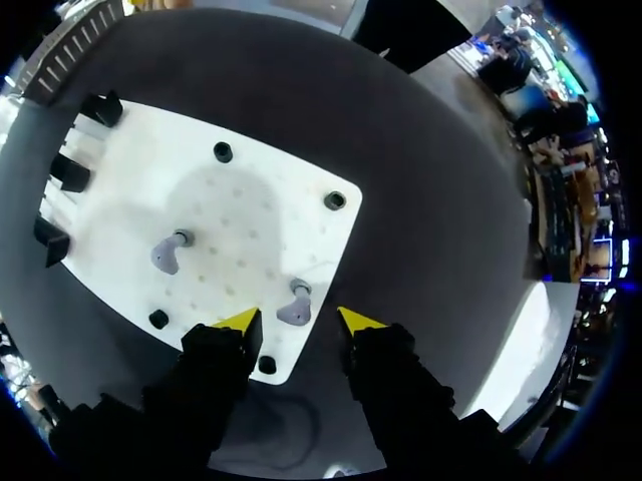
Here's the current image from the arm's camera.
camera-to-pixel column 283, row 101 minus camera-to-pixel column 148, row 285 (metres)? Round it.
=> Approximately 0.03 m.
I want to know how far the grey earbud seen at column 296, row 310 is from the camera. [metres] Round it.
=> About 0.10 m from the camera.
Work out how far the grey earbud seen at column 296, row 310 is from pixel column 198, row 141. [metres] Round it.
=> I get 0.12 m.
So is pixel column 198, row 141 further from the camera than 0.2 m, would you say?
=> no
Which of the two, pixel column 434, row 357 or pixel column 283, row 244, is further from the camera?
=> Pixel column 434, row 357 is the farther one.
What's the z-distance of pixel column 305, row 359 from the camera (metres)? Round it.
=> Pixel column 305, row 359 sits about 0.14 m away.
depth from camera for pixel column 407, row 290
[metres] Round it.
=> It's 0.16 m away.
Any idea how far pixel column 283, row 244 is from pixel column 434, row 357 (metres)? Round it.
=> About 0.19 m.
